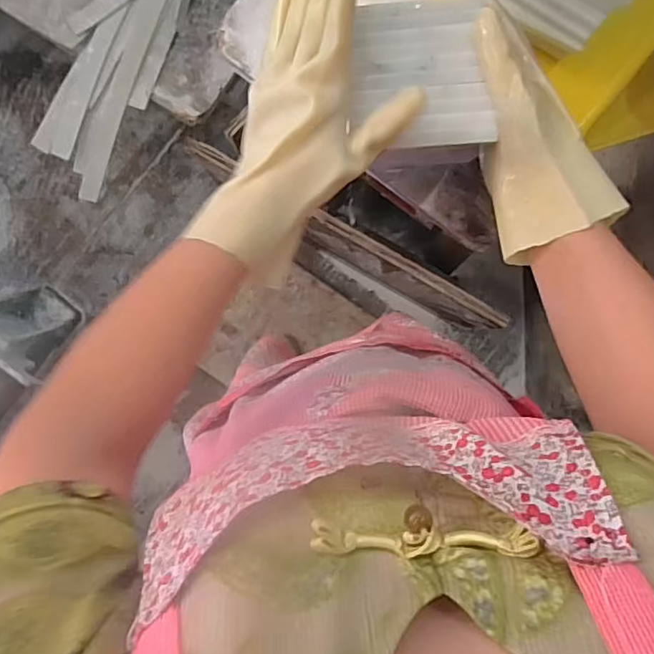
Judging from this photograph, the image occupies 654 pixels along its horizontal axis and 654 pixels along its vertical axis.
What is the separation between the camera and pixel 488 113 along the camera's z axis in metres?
0.37

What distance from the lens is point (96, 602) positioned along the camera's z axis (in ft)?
0.68

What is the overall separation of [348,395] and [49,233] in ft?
3.85

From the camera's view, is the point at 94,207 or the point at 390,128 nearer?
the point at 390,128

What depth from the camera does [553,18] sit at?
16.81 inches

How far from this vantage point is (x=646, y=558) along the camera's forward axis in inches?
7.07

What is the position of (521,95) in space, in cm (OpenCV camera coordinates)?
(12.6, -15.0, 36.0)

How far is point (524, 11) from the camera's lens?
17.18 inches

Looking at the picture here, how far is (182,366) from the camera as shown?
32.2cm

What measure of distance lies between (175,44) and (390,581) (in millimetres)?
1069

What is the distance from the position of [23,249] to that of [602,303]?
131.7 centimetres

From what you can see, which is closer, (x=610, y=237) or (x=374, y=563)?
(x=374, y=563)

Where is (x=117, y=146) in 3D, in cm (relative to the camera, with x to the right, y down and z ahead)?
(-48.1, -41.6, 129.3)

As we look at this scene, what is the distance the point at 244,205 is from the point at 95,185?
817 mm

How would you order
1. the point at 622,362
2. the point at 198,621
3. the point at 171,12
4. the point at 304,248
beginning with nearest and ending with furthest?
the point at 198,621
the point at 622,362
the point at 171,12
the point at 304,248

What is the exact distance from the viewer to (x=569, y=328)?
35.7 cm

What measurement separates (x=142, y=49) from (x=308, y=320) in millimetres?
617

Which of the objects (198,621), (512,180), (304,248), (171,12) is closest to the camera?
(198,621)

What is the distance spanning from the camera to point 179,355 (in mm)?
317

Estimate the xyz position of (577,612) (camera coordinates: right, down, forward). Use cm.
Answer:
(7.6, 8.6, 17.2)

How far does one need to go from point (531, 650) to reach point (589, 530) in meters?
0.04

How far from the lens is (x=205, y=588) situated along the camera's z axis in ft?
0.60

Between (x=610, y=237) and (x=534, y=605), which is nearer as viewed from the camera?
(x=534, y=605)
